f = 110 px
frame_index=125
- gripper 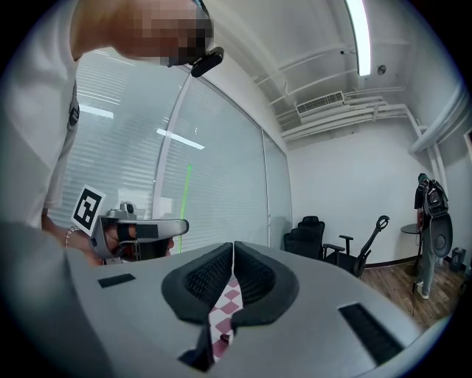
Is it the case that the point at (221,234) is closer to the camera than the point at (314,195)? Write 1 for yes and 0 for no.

1

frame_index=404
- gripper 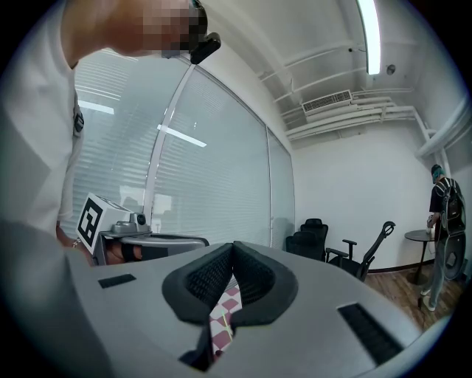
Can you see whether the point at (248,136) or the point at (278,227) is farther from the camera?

The point at (278,227) is farther.

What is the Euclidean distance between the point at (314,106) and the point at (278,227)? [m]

Looks like 1.97 m.

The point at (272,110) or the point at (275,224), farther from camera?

The farther one is the point at (272,110).

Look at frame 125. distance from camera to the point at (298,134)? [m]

It's roughly 1.95 m from the lens.

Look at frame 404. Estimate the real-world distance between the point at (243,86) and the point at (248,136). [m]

My estimate is 0.73 m.

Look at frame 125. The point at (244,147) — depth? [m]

Close to 1.07 m.

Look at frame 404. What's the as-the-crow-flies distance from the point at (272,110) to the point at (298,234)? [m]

approx 2.01 m

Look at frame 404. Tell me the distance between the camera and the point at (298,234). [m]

The point at (298,234) sits about 1.28 m away.

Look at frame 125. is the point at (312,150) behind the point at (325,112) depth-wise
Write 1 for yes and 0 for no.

1

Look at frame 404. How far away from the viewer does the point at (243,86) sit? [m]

Roughly 1.08 m from the viewpoint.

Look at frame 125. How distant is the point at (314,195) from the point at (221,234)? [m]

I'd say 2.03 m.

